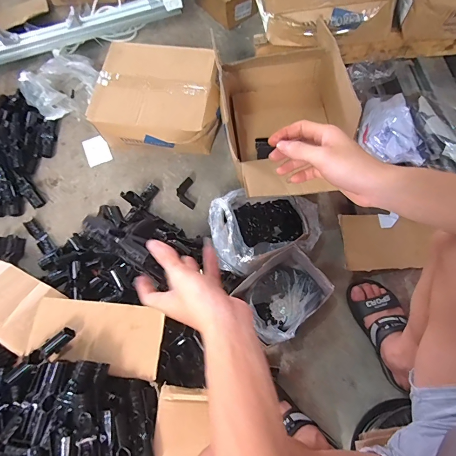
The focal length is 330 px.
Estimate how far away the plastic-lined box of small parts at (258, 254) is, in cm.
81.7
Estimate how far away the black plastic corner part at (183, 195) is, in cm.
90.2
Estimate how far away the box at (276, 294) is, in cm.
75.9
